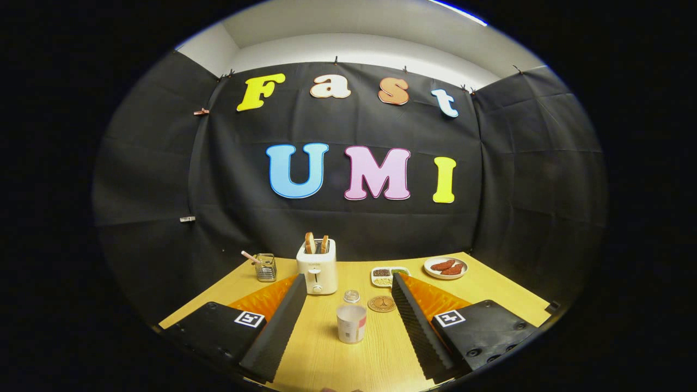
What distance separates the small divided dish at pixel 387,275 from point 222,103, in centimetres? 139.6
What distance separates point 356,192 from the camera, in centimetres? 89.2
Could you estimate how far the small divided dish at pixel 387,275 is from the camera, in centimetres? 64.8
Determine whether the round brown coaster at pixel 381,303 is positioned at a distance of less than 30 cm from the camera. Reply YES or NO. NO
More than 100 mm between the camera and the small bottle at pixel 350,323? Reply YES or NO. YES
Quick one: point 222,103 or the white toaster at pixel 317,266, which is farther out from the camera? point 222,103
